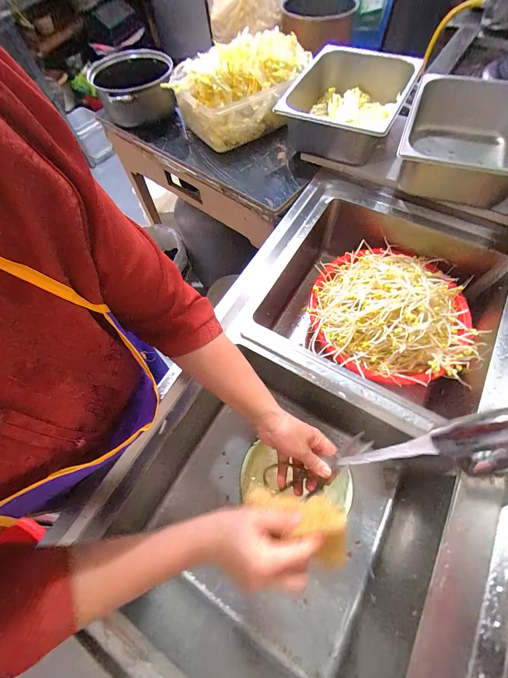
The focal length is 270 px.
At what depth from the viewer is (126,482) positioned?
1.449 feet

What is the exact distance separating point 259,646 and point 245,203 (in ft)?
3.035

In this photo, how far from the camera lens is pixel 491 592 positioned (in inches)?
13.79

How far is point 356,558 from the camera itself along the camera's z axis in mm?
520

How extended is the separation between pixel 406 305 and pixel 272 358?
296 millimetres

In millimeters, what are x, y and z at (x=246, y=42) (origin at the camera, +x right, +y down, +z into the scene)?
(-22, -837, 775)

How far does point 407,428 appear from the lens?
1.435ft

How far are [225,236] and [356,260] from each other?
66.5cm

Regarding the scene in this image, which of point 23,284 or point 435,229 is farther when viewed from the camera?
point 435,229

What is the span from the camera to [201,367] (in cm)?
37.0

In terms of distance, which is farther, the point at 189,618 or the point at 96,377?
the point at 189,618

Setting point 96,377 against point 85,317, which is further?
point 96,377

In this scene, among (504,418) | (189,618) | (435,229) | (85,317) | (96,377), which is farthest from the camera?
(435,229)

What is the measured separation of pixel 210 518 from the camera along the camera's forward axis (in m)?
0.318

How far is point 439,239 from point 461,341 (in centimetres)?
25.0

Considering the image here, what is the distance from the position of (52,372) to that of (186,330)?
0.525 ft

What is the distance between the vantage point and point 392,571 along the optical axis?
501mm

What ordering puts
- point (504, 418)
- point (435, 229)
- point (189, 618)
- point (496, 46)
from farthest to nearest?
point (496, 46), point (435, 229), point (189, 618), point (504, 418)

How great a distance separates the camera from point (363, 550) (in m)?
0.527

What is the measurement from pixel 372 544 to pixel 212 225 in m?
1.162

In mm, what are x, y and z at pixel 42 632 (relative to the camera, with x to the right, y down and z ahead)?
(-185, 256, 239)

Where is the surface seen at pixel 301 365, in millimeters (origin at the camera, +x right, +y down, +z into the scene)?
(85, 47, 493)

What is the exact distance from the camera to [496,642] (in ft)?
1.073
